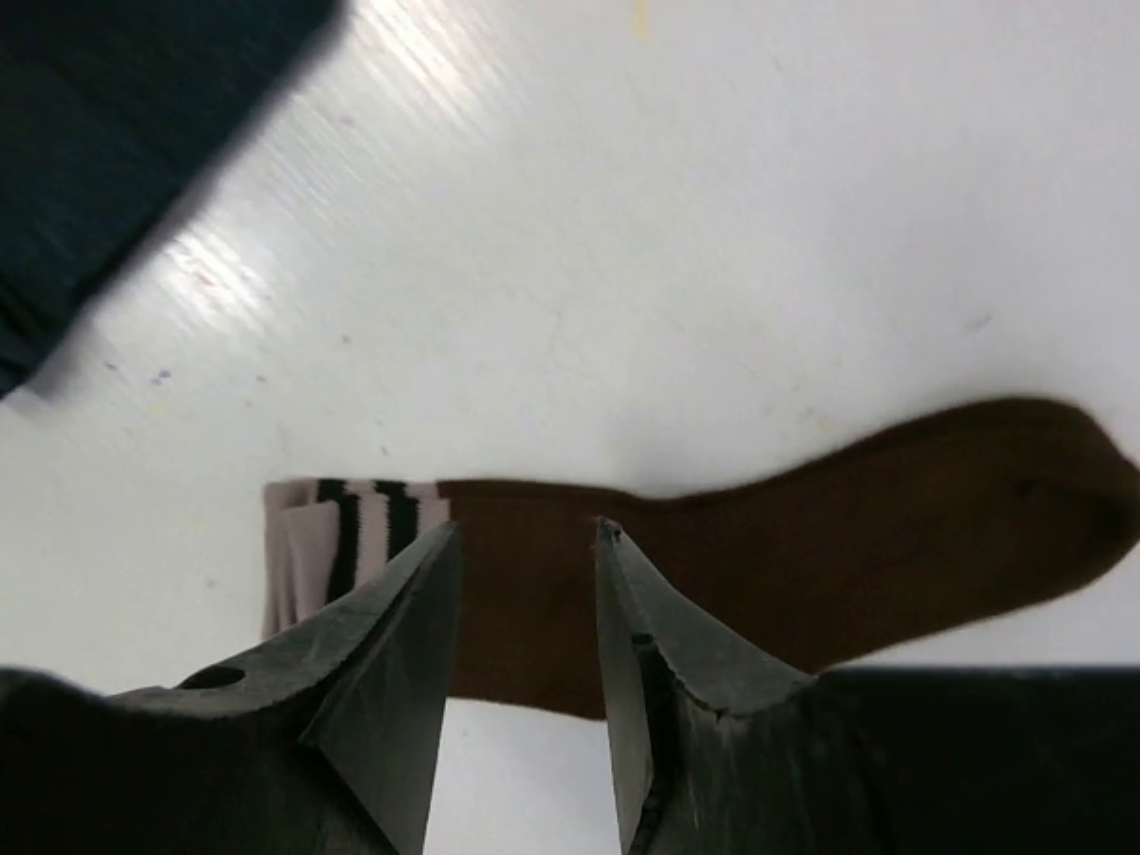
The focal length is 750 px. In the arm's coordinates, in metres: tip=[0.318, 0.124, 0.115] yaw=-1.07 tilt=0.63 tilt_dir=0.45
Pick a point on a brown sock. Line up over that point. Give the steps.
Brown sock: pixel (978, 510)
Going straight down, the gripper lands at: (526, 424)
Gap right in the picture ≈ 0.161 m
Gap up in the picture ≈ -0.032 m
Picture right, in the arm's axes = (cos(yaw), sin(yaw)) = (cos(-1.07), sin(-1.07)) = (0.480, -0.877)
Picture up, in the arm's axes = (-sin(yaw), cos(yaw)) = (0.877, 0.480)
Move = gap right × picture right + gap up × picture up = 0.161 × (0.480, -0.877) + (-0.032) × (0.877, 0.480) = (0.049, -0.157) m
New position = tip + move = (0.318, 0.124) + (0.049, -0.157) = (0.367, -0.033) m
Length of the move = √(0.049² + (-0.157)²) = 0.164 m
Lined up before the move (within 0.02 m)? 0.164 ≥ 0.02, so no
